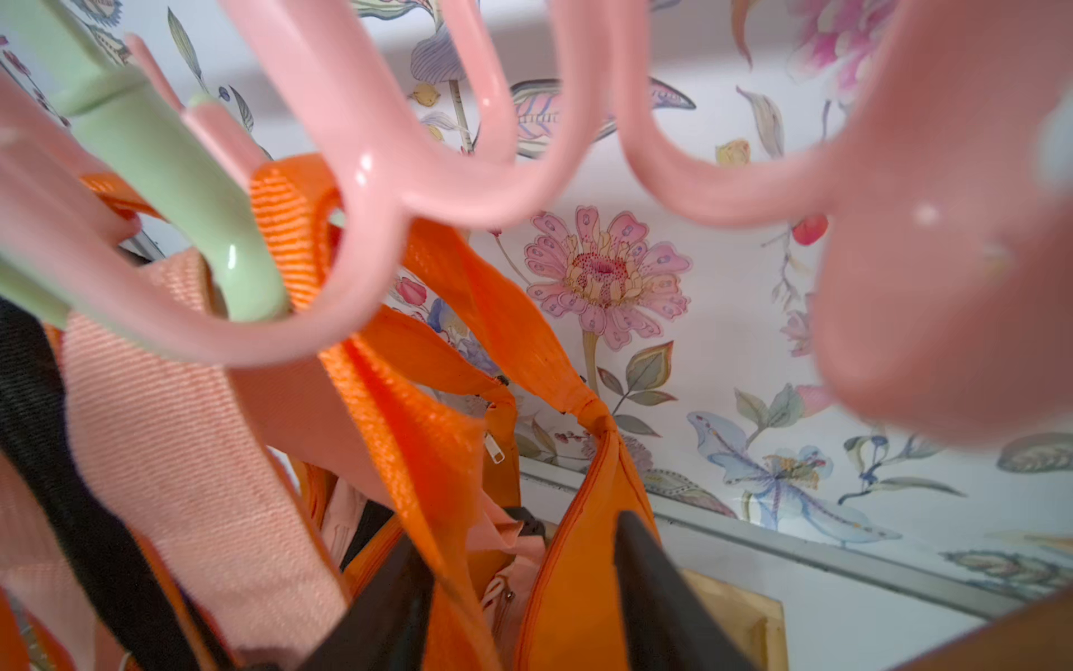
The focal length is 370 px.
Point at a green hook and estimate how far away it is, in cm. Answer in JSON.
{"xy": [175, 175], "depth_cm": 6.8}
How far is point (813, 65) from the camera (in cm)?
20.5
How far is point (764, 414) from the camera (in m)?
0.37
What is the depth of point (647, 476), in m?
0.49
